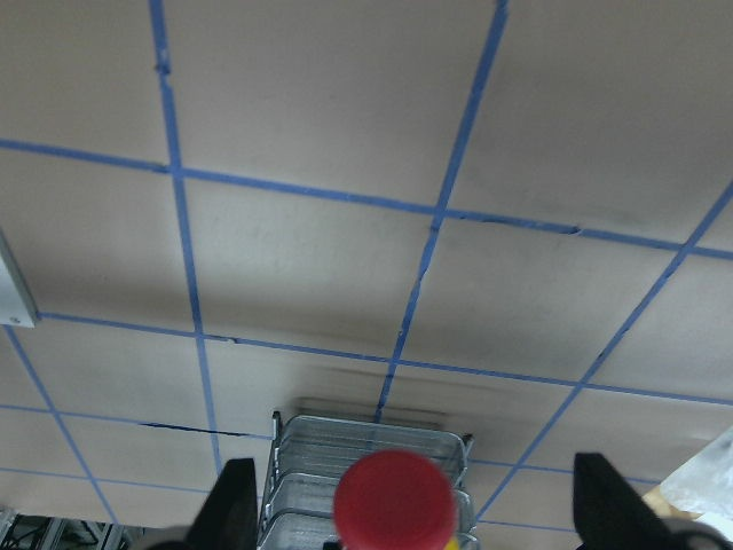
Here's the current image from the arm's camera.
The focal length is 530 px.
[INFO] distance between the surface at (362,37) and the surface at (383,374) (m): 0.421
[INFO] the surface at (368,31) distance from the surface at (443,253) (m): 0.224
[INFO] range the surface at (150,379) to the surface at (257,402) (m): 0.146
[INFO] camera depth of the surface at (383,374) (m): 0.679
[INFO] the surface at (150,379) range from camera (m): 0.718
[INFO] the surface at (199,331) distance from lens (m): 0.637
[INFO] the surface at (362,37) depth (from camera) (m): 0.379
